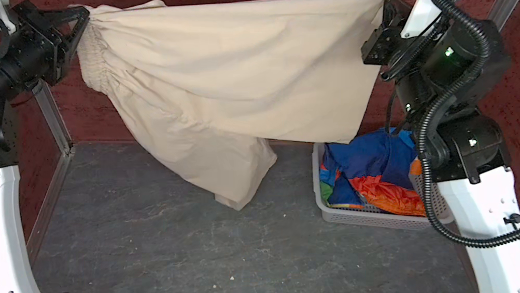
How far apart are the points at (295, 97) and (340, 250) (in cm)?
48.3
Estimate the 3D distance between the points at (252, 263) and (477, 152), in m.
0.639
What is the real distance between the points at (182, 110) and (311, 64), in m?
0.254
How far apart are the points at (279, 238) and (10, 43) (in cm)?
76.8
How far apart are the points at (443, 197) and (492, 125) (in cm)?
9.8
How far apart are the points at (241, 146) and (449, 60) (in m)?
0.467
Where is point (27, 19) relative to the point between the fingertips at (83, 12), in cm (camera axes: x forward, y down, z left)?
-8.9, 4.8, 3.2
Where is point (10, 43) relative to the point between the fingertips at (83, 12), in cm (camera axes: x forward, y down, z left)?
-8.0, 7.4, 5.7
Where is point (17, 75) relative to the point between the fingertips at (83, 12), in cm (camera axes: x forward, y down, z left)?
-8.3, 11.2, 4.6
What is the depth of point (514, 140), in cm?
88.9
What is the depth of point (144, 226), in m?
1.032
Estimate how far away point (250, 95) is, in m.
0.685
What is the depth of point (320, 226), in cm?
104.6
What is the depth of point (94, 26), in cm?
55.6
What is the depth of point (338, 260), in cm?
98.3
